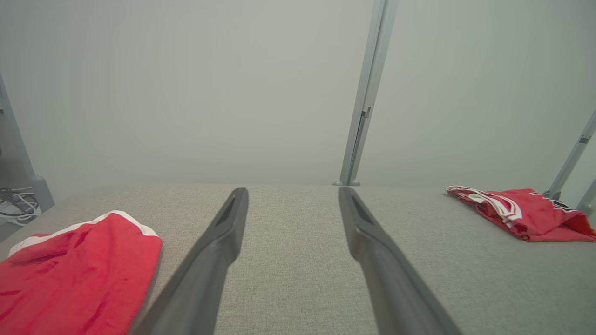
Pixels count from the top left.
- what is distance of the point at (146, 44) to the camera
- about 55.2 centimeters
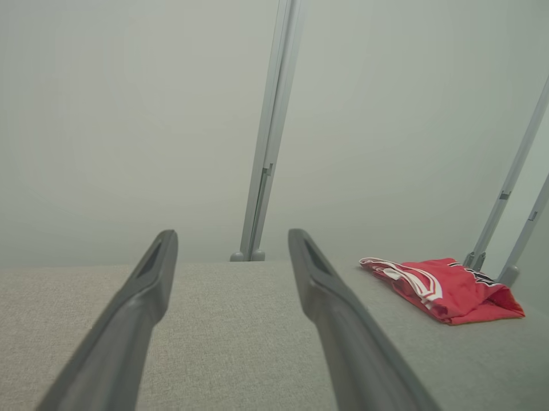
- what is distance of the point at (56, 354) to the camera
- about 22.5 centimeters
